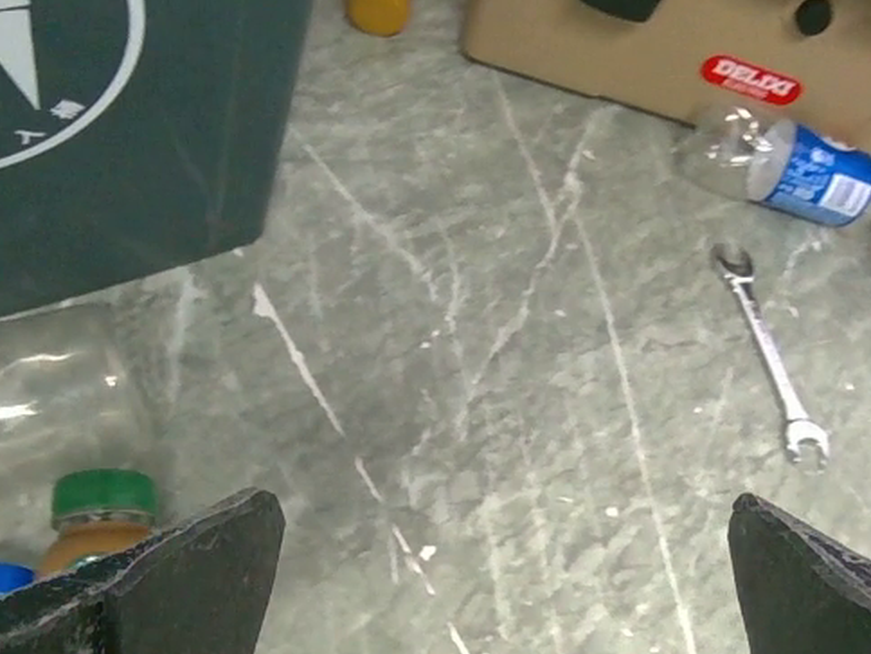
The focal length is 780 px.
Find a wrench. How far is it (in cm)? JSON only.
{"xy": [729, 258], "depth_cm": 56.4}
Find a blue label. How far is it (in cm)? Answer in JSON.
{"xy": [830, 177], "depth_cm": 56.3}
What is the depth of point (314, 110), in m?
0.49
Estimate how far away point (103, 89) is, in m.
0.27
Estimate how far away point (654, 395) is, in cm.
49.5
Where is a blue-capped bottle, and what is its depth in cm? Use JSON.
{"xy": [756, 159], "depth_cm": 55.7}
